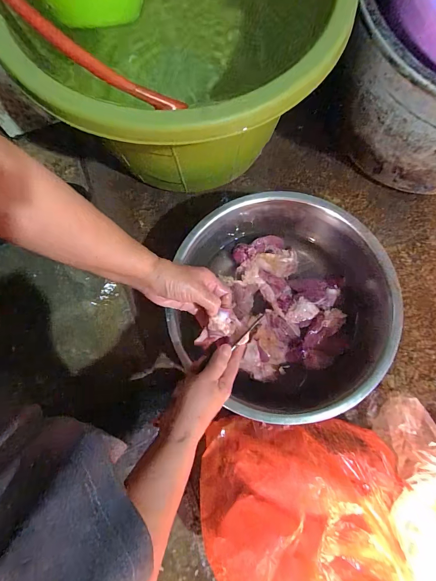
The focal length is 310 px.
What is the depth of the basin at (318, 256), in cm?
53.7
